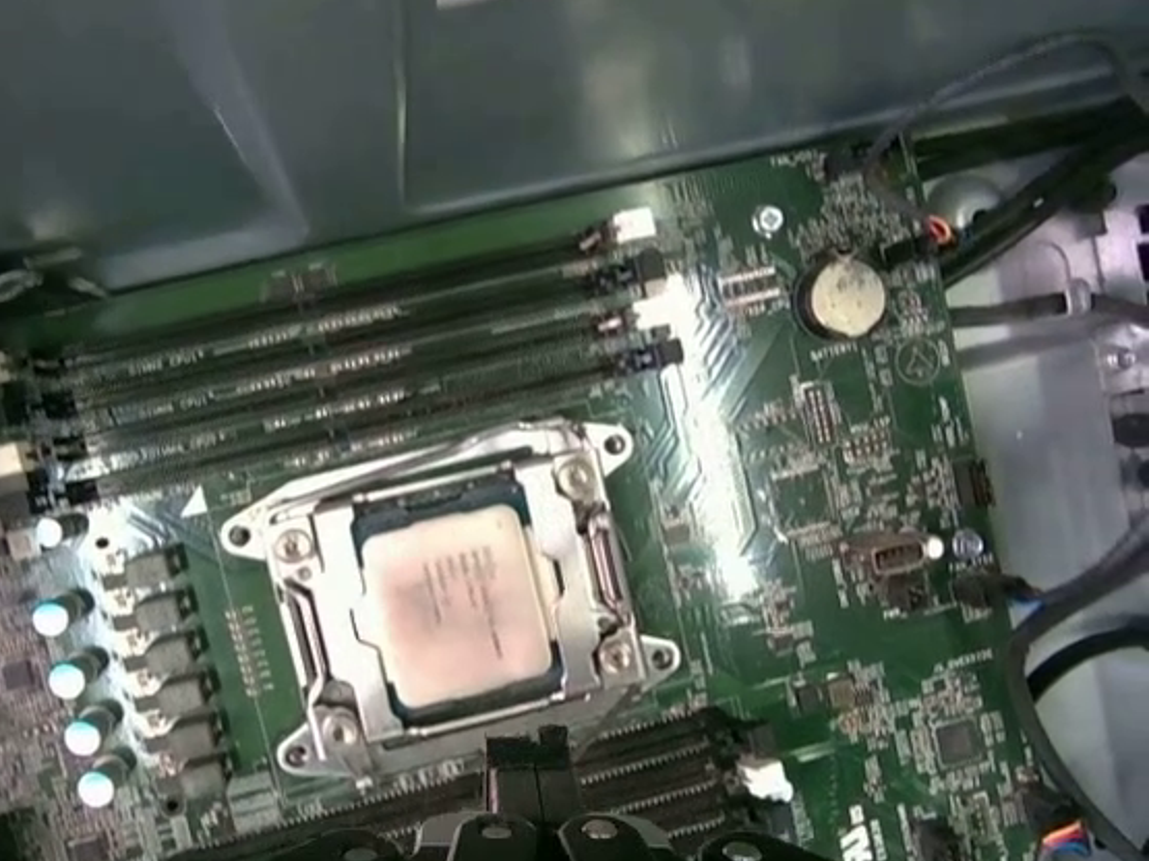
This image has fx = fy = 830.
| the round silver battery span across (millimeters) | 22 |
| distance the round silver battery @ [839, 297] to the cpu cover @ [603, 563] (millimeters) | 90 |
